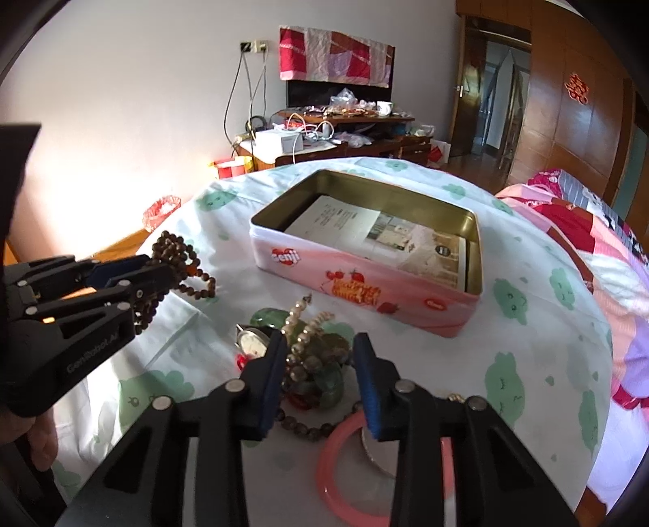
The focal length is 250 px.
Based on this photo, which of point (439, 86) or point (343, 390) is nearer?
point (343, 390)

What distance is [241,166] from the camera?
1201mm

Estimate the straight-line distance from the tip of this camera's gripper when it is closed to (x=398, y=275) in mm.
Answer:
75

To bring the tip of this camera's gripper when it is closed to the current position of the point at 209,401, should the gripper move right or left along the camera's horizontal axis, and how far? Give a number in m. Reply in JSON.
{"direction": "left", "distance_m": 0.036}

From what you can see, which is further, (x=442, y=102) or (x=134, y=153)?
(x=442, y=102)

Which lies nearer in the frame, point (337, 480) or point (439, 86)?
point (337, 480)

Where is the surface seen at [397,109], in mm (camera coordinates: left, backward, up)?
(-603, -1478, 1245)

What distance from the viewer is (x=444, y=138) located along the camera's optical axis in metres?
2.421

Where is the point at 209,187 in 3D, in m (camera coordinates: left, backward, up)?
(0.161, -0.334, 0.134)

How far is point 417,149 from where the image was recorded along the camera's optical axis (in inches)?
64.57

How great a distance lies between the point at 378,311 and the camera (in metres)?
0.193

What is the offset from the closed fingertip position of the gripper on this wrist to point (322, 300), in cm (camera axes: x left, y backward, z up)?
(-0.4, -7.5, 1.7)

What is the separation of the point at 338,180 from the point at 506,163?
4244 millimetres

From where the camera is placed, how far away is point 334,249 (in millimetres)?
178

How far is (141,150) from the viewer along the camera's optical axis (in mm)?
983

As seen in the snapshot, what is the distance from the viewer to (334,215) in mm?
297

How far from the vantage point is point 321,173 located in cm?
29.5

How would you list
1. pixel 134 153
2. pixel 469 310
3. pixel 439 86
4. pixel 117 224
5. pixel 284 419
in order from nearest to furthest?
pixel 284 419 → pixel 469 310 → pixel 134 153 → pixel 117 224 → pixel 439 86

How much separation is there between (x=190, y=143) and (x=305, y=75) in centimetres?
76.4

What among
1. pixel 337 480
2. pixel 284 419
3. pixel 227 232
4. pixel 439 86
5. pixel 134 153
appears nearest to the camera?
pixel 337 480

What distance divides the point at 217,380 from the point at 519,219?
1.531 ft

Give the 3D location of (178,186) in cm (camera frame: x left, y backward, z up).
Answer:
(83.0, -126.0, 54.1)

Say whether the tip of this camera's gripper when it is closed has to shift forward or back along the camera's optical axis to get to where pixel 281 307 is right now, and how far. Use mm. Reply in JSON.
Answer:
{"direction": "forward", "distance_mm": 69}

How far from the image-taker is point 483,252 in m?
0.255

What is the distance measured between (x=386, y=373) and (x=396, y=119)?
66.05 inches

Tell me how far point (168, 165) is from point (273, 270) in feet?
4.532

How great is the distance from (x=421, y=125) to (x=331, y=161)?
1631 mm
